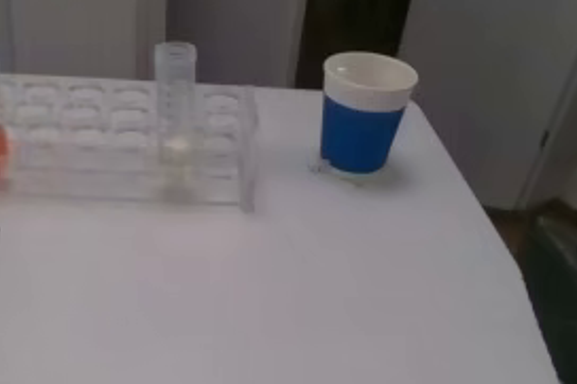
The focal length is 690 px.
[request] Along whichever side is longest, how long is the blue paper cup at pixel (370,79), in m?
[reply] 0.105m
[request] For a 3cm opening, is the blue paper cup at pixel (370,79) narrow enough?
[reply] no
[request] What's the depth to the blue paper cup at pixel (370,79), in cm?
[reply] 59.1cm
